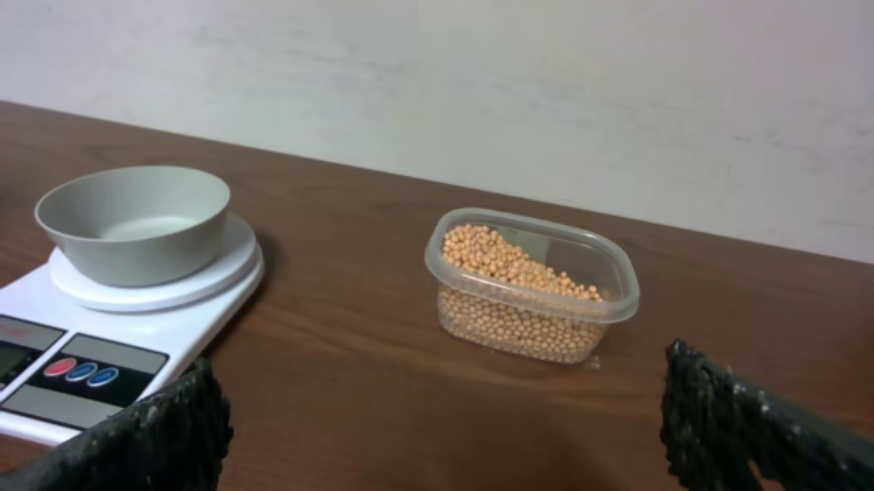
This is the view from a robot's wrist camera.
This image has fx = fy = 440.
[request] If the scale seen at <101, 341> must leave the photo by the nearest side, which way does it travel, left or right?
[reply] left
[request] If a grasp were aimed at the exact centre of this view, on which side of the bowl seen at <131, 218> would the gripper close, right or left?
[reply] right
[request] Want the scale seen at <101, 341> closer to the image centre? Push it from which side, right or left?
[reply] left
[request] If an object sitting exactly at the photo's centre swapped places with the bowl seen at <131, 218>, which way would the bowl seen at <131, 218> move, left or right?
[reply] right
